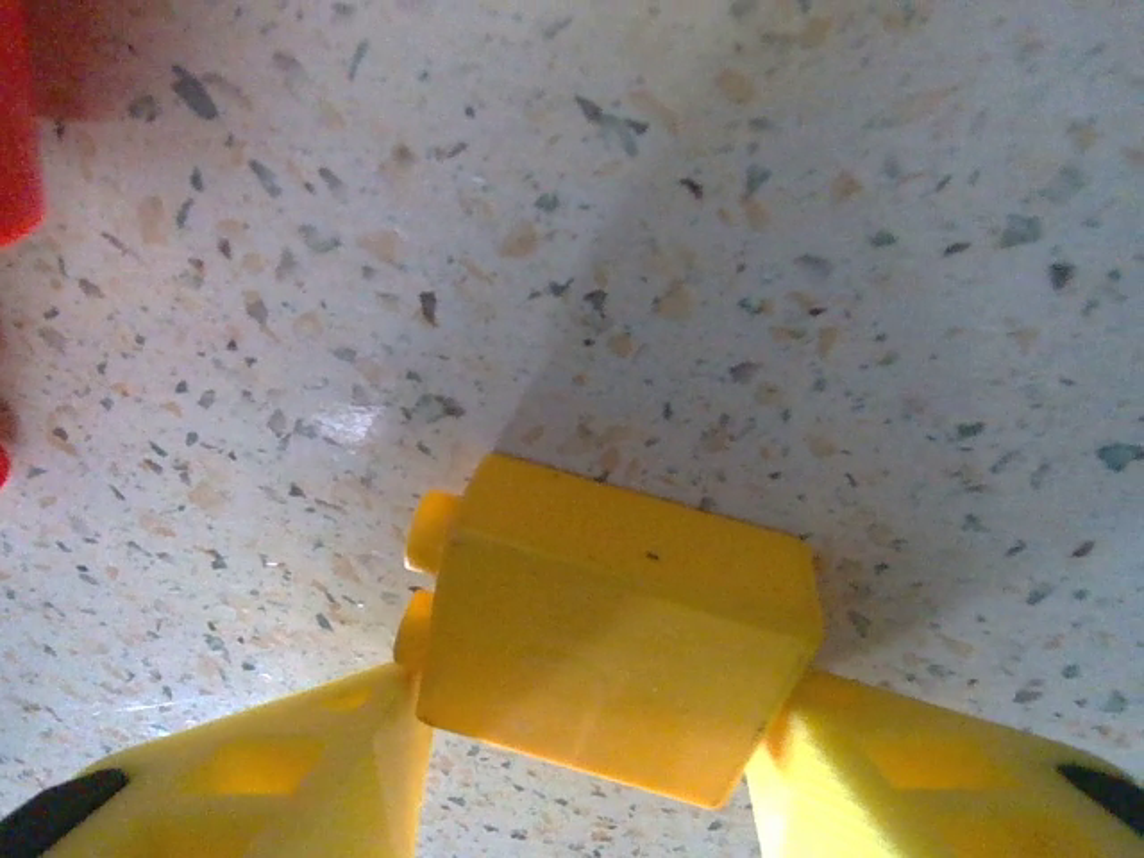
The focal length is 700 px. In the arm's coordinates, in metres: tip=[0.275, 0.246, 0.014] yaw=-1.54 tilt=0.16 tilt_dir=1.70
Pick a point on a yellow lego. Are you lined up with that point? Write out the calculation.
Yellow lego: at (621, 635)
Spot straight below the gripper: (585, 696)
Offset right in the image ≈ 0.006 m
Offset up in the image ≈ 0.021 m
Image right, in the arm's axes = (cos(yaw), sin(yaw)) = (cos(-1.54), sin(-1.54)) = (0.031, -1.000)
Image up, in the arm's axes = (-sin(yaw), cos(yaw)) = (1.000, 0.031)
Move = offset right × image right + offset up × image up = 0.006 × (0.031, -1.000) + 0.021 × (1.000, 0.031) = (0.021, -0.005) m
New position = tip + move = (0.275, 0.246) + (0.021, -0.005) = (0.296, 0.241) m
Length of the move = √(0.021² + (-0.005)²) = 0.022 m
Lined up (within 0.02 m)? 0.022 ≥ 0.02, so no
